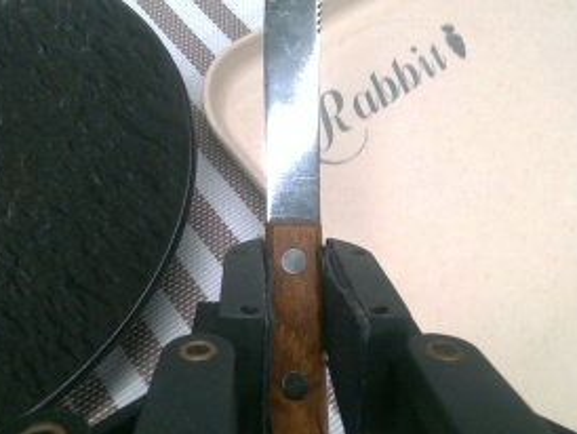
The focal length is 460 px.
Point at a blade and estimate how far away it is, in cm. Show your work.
Location: (300, 137)
Edges: (266, 111), (316, 111)
Span in the image = 316 − 266 = 50 px
Real span ≈ 1.2 cm
Depth = focal length × real span / span in the image = 460 × 1.2 / 50 = 11.0 cm
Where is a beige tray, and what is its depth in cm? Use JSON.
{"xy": [510, 182], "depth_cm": 18.5}
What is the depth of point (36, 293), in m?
0.148
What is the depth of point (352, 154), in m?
0.186
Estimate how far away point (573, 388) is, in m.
0.155
